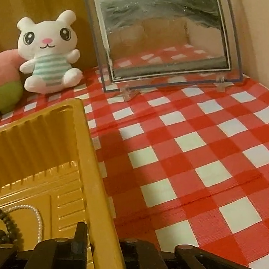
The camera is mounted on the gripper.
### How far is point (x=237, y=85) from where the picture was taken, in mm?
339 mm

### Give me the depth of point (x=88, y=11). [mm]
349 mm

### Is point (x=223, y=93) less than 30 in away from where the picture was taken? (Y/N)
Y

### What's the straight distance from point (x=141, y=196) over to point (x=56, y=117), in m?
0.12 m

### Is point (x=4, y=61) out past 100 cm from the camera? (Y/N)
N

